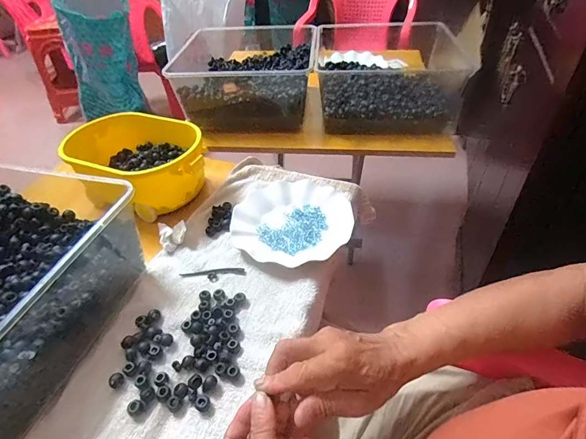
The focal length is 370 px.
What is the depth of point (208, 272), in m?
0.518
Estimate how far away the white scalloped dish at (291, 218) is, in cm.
57.1
